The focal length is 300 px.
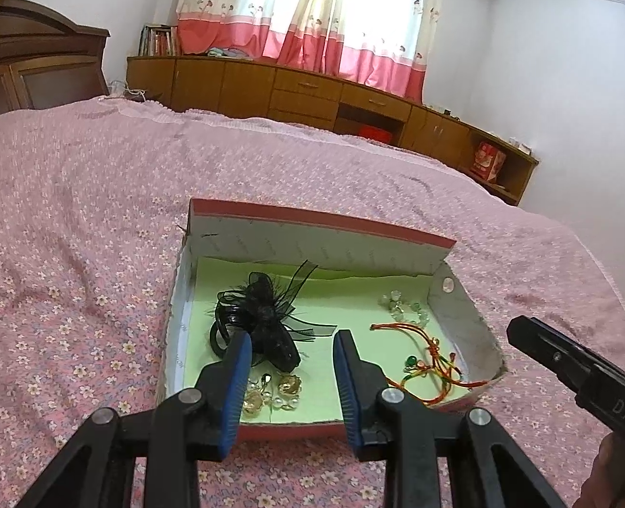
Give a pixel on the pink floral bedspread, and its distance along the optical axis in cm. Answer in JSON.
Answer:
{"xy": [54, 250], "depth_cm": 23.6}

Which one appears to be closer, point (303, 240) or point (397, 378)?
point (397, 378)

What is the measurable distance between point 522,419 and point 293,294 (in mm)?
279

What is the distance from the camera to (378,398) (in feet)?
0.24

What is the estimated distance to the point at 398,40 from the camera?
7.961ft

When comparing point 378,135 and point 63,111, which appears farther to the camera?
point 378,135

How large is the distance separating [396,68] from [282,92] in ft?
4.52

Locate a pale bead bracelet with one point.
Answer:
(404, 307)

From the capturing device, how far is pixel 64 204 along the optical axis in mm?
307

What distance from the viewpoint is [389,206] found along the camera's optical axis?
52.3 cm

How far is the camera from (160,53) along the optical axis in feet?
6.52

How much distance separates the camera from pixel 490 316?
13.01 inches

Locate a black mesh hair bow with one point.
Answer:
(267,317)

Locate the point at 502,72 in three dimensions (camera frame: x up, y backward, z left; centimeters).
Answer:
(205.1, -233.6, -217.7)

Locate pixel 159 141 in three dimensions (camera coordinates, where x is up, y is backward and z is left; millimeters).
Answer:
(246, -538, 323)

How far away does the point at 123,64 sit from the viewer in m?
1.68

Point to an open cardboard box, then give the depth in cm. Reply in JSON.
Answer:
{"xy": [457, 317], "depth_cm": 29.5}

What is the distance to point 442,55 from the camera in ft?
8.55

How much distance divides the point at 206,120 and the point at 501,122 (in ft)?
9.86

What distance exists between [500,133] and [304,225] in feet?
10.86

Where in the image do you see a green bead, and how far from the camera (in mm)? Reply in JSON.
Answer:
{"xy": [411, 361], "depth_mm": 251}

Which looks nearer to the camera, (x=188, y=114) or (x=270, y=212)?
(x=270, y=212)
